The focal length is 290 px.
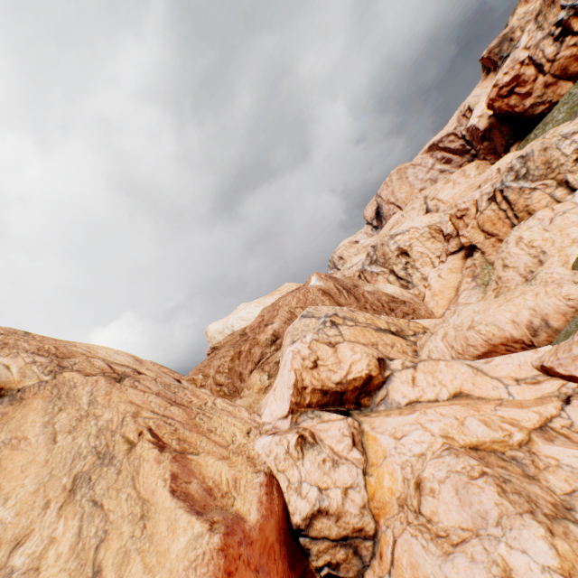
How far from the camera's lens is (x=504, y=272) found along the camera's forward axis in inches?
551

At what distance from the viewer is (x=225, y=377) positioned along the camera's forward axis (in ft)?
65.8

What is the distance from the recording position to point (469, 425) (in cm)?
906

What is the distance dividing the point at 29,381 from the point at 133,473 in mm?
7957

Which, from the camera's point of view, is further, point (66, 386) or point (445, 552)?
point (66, 386)

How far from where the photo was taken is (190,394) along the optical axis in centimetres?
1541

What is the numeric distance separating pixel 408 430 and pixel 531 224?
37.7 feet

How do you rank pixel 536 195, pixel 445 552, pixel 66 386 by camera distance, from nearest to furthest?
pixel 445 552 < pixel 66 386 < pixel 536 195

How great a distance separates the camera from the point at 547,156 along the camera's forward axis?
79.5 feet

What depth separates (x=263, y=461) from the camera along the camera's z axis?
11.1 meters

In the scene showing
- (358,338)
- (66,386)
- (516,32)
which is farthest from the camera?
(516,32)

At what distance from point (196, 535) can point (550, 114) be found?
7346cm

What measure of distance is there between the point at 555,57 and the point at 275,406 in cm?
7113

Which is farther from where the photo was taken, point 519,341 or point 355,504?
point 519,341

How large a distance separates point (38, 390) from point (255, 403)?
10098 mm

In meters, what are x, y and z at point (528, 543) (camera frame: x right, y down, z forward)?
(4.94, 5.23, 5.95)

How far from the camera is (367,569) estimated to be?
9297 millimetres

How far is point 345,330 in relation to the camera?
15.6 meters

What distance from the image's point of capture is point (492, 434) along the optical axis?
8570mm

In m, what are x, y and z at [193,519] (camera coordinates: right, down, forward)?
(-2.19, 5.30, 6.63)

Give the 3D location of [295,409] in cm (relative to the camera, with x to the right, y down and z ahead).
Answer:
(29, 524, 1255)

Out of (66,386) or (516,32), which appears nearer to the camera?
(66,386)

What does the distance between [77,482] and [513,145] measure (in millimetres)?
82194
